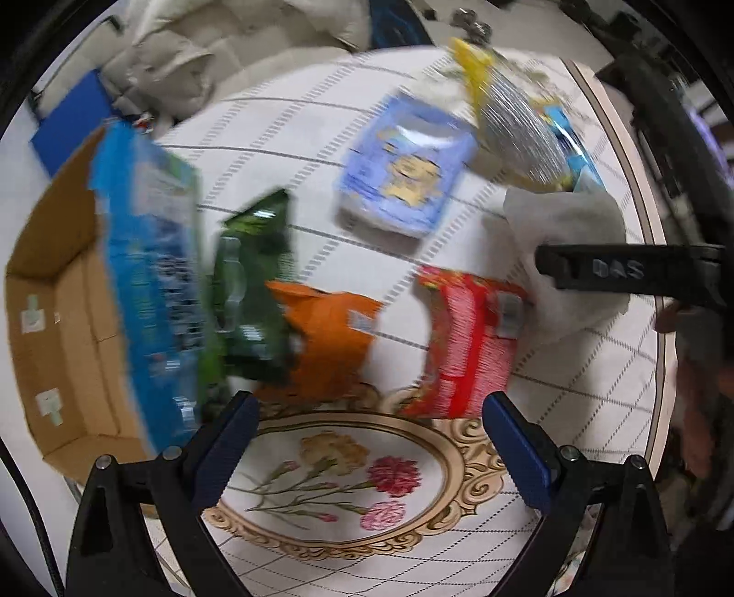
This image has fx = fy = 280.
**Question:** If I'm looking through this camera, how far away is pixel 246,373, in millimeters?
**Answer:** approximately 162 mm

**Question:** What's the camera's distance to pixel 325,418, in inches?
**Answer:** approximately 8.2 in

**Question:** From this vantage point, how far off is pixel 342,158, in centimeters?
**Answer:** approximately 19.5 cm

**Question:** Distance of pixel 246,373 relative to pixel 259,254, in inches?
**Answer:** approximately 2.9 in

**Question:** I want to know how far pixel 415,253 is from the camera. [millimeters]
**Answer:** approximately 197 mm

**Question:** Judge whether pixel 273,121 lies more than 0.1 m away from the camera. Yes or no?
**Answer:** yes

